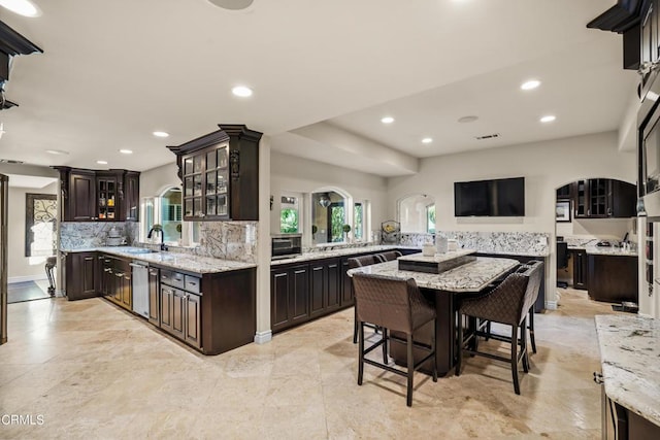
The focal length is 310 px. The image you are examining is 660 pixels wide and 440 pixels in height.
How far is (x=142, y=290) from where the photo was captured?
4.39 meters

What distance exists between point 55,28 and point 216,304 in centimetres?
250

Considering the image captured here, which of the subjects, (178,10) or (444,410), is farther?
(444,410)

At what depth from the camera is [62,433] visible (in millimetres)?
2104

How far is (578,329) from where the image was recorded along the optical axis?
159 inches

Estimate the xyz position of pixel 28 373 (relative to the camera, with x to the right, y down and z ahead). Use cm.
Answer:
(-282, 144, 293)

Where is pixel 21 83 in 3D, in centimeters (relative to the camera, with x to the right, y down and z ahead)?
(-231, -102, 235)

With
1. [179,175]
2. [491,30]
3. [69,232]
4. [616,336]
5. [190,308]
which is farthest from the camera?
[69,232]

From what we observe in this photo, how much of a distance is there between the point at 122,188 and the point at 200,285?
173 inches

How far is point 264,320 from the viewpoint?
12.0 feet

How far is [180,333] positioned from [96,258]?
3.53 m

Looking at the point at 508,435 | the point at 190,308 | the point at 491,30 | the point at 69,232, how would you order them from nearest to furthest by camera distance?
the point at 491,30 < the point at 508,435 < the point at 190,308 < the point at 69,232

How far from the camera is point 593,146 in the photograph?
4641mm

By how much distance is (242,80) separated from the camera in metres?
2.28

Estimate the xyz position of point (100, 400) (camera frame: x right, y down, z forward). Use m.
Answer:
(-1.82, 1.43, 2.48)

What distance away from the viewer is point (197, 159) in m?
4.05

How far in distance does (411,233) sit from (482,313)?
394 centimetres

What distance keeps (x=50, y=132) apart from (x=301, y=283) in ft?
11.3

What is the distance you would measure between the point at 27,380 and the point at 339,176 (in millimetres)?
4641

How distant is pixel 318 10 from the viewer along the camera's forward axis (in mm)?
1521

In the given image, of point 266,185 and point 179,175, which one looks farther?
point 179,175

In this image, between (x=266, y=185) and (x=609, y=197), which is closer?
(x=266, y=185)

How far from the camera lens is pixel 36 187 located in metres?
7.35
